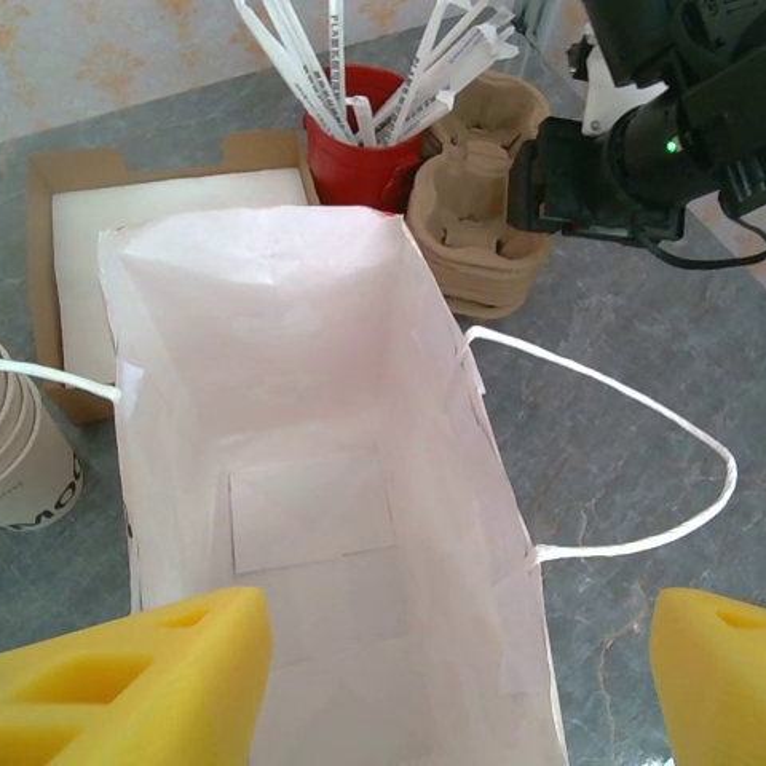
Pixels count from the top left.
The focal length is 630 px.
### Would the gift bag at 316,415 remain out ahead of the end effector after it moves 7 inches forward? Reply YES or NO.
YES

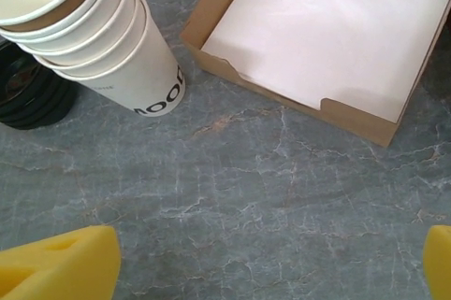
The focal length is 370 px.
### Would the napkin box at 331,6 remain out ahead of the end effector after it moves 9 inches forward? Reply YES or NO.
YES

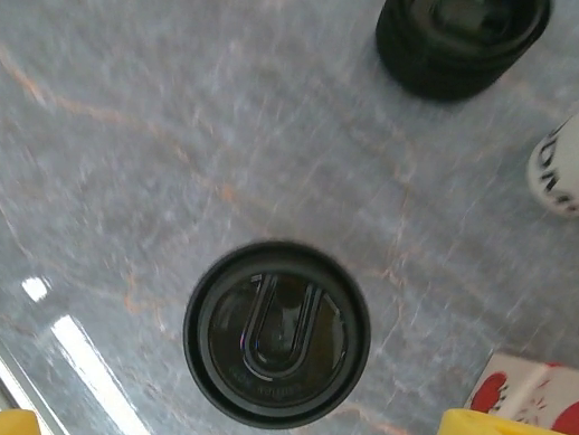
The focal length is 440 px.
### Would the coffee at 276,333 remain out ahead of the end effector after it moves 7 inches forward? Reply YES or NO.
NO

